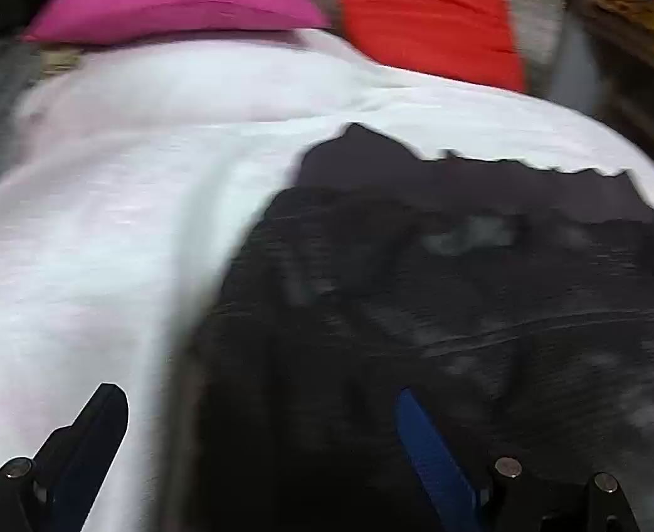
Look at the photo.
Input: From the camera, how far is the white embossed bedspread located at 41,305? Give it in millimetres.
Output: 212 mm
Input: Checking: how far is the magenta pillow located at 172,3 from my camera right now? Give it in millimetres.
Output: 361 mm
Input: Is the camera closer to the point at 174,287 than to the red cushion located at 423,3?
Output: yep
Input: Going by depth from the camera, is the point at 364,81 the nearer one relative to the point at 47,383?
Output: nope
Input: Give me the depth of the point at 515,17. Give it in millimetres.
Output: 727 mm
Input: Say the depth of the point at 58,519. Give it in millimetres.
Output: 51 mm
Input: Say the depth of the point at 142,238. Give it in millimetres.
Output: 259 mm
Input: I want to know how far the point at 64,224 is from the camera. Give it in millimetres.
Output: 269 mm
